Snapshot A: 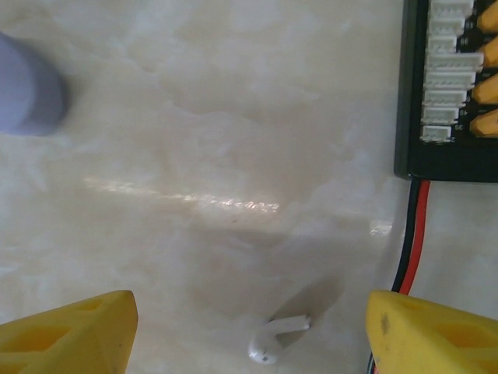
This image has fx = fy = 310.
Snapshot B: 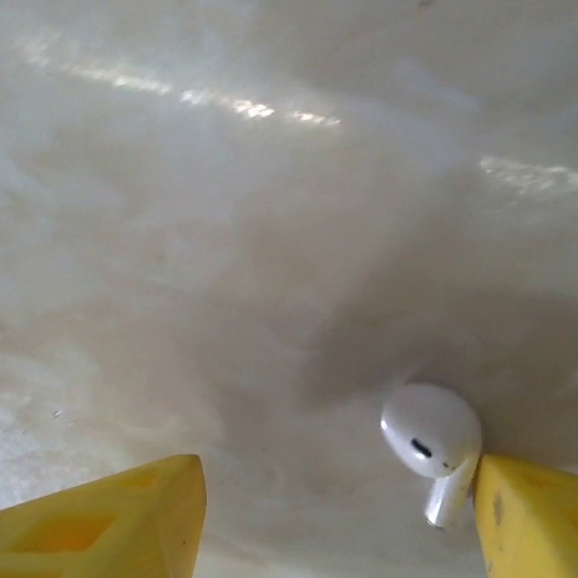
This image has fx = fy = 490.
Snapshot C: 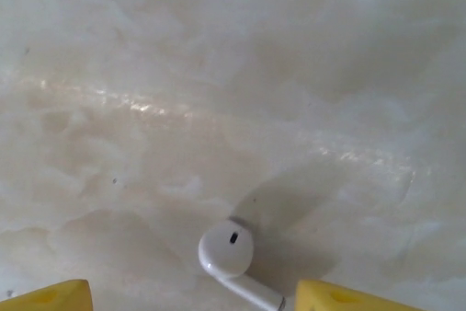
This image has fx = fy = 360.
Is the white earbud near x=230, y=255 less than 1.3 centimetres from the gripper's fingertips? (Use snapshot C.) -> no
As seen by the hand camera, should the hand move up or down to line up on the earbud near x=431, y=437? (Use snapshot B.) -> up
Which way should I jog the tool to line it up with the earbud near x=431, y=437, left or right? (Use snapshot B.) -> right
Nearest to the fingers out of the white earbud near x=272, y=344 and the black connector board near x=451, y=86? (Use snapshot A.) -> the white earbud
